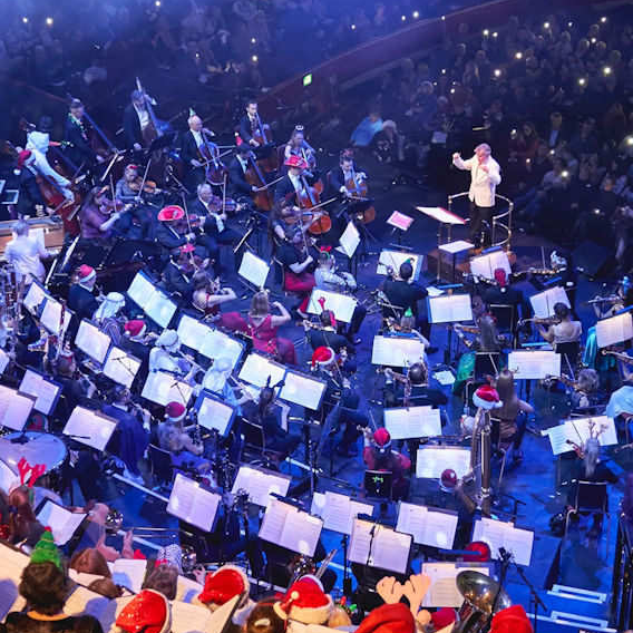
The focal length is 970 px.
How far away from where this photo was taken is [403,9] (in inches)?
892

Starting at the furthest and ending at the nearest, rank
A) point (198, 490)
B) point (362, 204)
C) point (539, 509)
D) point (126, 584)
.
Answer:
point (362, 204) > point (539, 509) > point (198, 490) > point (126, 584)

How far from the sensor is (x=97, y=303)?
12.7 metres

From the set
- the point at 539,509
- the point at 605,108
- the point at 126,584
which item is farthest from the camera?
the point at 605,108

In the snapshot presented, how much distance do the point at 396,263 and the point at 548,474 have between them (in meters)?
3.70

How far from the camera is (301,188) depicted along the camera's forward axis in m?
15.6

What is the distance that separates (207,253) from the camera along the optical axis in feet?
49.6

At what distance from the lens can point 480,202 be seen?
15521mm

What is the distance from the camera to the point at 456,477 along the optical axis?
32.8 ft

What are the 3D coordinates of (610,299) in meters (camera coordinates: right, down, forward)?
(3.98, -0.24, 13.18)

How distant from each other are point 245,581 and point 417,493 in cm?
519

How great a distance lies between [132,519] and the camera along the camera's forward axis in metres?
10.8

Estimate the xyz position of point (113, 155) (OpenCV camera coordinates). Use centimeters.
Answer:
(-353, -279, 1675)

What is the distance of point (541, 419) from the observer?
12692 millimetres

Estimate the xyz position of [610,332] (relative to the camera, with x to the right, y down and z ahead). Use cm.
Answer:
(371, 20, 1233)

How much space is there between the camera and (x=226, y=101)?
812 inches

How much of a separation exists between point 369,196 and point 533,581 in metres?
10.2

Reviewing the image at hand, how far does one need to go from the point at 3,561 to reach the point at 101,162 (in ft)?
37.1

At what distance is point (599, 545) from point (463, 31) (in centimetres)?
1448

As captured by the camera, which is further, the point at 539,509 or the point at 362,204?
the point at 362,204

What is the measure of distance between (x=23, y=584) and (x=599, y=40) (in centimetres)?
1786

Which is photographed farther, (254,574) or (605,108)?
(605,108)
